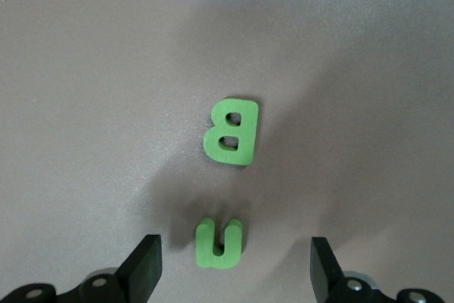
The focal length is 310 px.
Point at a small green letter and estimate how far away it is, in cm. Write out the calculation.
Pixel: (240, 155)
Edges: (226, 162), (234, 98)
Span in pixels = √((234 − 226)² + (162 − 98)²) = 64 px
True span ≈ 3.1 cm
Depth = focal length × true span / span in pixels = 310 × 3.1 / 64 = 15.0 cm
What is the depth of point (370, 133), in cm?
15.3
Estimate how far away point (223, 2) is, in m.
0.15
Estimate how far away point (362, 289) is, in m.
0.11
